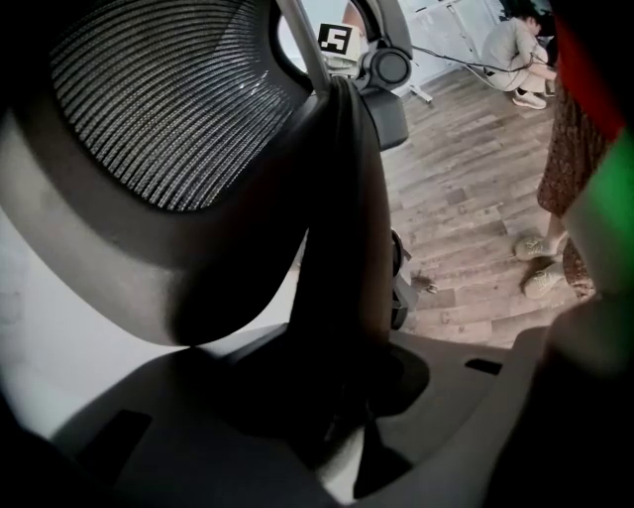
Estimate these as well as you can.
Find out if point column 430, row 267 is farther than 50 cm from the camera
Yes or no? Yes
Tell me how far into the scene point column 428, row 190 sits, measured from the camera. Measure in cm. 87.9 cm
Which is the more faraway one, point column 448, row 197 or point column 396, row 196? Point column 396, row 196
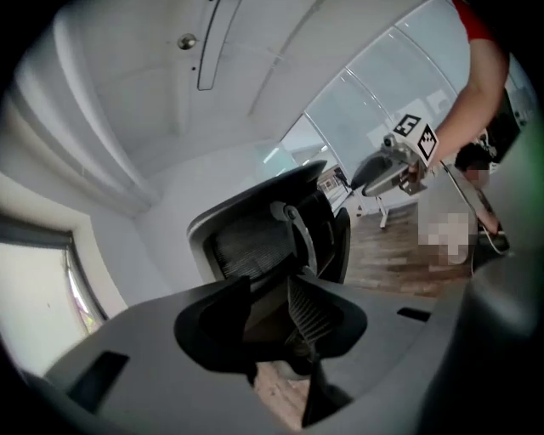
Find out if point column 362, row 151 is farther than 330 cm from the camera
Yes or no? No
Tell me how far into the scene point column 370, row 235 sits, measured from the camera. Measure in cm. 159.1 cm
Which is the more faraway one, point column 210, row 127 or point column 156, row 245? Point column 210, row 127
